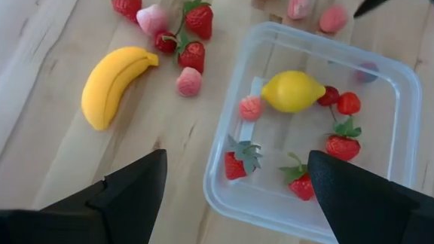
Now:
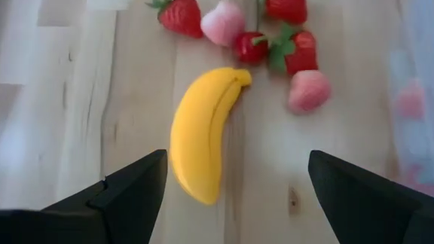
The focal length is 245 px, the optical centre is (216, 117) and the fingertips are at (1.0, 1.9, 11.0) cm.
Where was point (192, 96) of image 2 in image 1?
[110, 58]
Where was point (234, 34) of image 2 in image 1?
[155, 29]
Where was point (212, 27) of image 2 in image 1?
[142, 20]
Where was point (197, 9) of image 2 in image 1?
[139, 4]
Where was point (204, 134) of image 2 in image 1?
[108, 84]
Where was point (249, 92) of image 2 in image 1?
[155, 71]
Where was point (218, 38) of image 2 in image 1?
[145, 28]
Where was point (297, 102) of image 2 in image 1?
[177, 86]
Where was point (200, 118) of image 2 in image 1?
[109, 73]
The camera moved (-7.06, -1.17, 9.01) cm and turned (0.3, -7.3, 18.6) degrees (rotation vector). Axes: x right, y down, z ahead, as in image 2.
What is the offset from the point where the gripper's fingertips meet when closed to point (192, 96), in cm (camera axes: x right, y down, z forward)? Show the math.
Match in image 1: (110, 58)
Lens distortion: small
Corrected for the turn = (110, 58) rotated by (-0.3, 7.3, -18.6) degrees = (133, 92)
Disparity in x = 133 - 192 = -59 px
Pixels from centre = 133 - 216 = -83 px
Depth = (focal length × move right - pixels from centre × move ahead) / disparity = (245 × (-7.06) - (-83) × 9.01) / (-59) = (-1729.7 - (-747.83)) / (-59) = -981.87 / (-59) = 16.6 cm
Right of the camera = (x - centre x) × depth / focal length = (192 - 216) × 16.6 / 245 = -1.6 cm
Down from the camera = (y - centre y) × depth / focal length = (96 - 117) × 16.6 / 245 = -1.4 cm
From the fingertips = (right, down, depth) - fingertips = (-1.6, -1.4, 16.6) - (1.0, 1.9, 11.0) = (-2.6, -3.3, 5.6) cm
Is that point where the fingertips would close? no
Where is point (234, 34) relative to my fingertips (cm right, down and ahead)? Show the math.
Match in image 1: (155, 29)
Lens distortion: small
Corrected for the turn = (155, 29) rotated by (-0.3, 7.3, -18.6) degrees = (163, 51)
Disparity in x = 163 - 234 = -71 px
Pixels from centre = 163 - 216 = -53 px
Depth = (focal length × move right - pixels from centre × move ahead) / disparity = (245 × (-7.06) - (-53) × 9.01) / (-71) = (-1729.7 - (-477.53)) / (-71) = -1252.17 / (-71) = 17.6 cm
Right of the camera = (x - centre x) × depth / focal length = (234 - 216) × 17.6 / 245 = 1.3 cm
Down from the camera = (y - centre y) × depth / focal length = (34 - 117) × 17.6 / 245 = -6.0 cm
From the fingertips = (right, down, depth) - fingertips = (1.3, -6.0, 17.6) - (1.0, 1.9, 11.0) = (0.3, -7.9, 6.6) cm
Is that point where the fingertips would close? no
